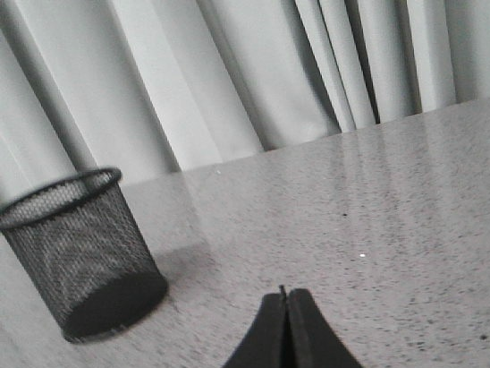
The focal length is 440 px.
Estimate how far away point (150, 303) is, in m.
0.319
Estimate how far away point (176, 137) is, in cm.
62.0
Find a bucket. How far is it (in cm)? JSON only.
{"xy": [85, 252], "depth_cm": 28.7}
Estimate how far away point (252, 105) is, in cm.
62.3
